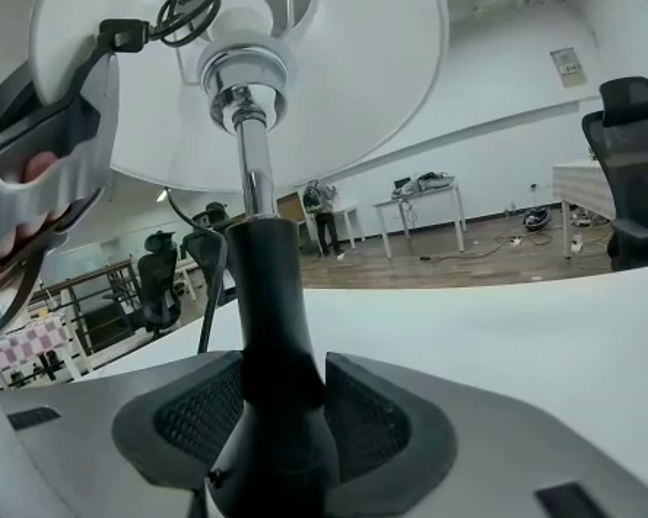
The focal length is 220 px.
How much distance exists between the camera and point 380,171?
404.7cm

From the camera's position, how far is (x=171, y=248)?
1.690 metres

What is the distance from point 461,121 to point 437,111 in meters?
0.426

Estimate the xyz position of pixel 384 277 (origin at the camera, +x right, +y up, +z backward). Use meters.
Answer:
(0.681, -0.214, -2.496)

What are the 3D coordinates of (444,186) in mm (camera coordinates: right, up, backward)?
(1421, 821, -2411)

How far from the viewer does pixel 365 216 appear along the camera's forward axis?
14.864 feet

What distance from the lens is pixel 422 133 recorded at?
10.959 ft

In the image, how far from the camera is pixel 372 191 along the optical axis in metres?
4.262

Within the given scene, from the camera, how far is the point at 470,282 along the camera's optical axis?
1810mm

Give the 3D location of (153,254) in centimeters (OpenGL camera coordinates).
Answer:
(-141.5, 2.1, -151.5)

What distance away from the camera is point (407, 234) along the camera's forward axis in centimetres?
370.7

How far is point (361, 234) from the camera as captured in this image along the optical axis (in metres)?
4.713

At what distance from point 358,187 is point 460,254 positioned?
256.0 cm

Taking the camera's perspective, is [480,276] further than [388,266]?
No

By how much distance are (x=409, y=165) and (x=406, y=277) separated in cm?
241.7

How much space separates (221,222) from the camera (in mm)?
1629

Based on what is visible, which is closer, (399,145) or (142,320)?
(142,320)

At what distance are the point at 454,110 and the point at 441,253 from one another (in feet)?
7.722

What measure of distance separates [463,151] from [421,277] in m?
2.509

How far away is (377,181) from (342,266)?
6.357 feet

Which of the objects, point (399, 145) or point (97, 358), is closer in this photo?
point (97, 358)
